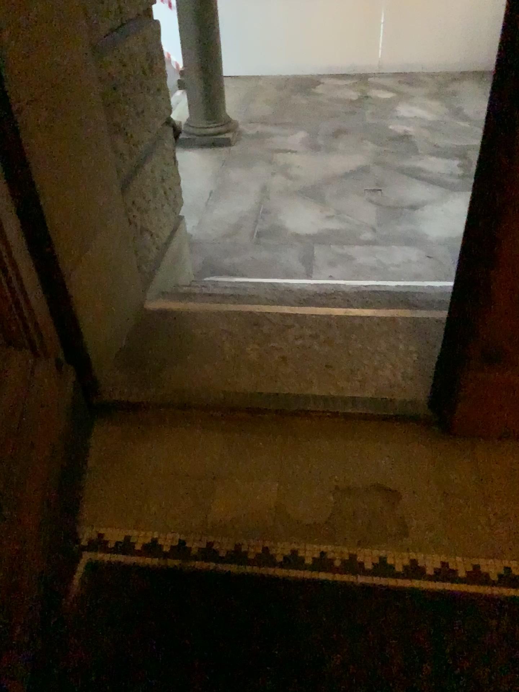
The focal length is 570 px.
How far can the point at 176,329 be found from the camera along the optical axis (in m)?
2.38

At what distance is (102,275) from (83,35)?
0.79 m

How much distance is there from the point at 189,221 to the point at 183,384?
9.94 ft

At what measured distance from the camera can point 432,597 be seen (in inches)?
57.1

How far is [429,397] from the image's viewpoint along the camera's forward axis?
191 centimetres

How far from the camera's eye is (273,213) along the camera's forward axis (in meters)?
4.96

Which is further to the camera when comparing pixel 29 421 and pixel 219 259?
pixel 219 259

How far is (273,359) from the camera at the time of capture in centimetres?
219

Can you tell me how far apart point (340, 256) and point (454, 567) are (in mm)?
3065

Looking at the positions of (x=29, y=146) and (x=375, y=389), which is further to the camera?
(x=375, y=389)

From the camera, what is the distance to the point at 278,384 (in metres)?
2.06

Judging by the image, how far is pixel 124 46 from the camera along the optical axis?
7.67 feet

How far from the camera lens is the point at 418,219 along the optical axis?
4723 millimetres

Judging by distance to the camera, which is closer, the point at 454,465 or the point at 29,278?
the point at 29,278

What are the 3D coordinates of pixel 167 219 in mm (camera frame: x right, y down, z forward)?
(-481, -633, 3033)

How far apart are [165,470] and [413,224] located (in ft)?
11.5

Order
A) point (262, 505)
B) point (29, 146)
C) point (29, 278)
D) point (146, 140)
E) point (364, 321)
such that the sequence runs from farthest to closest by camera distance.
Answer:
point (146, 140), point (364, 321), point (262, 505), point (29, 146), point (29, 278)

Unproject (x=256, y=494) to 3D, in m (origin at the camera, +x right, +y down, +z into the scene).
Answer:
(0.00, 0.47, 1.73)

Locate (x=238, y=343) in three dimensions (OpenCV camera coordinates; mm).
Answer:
(-82, 19, 2285)

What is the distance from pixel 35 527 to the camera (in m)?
1.26

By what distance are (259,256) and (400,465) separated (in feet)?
9.13

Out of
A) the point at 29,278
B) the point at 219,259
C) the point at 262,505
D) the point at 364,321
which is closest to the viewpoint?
the point at 29,278

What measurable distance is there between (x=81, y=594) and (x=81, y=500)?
0.31m
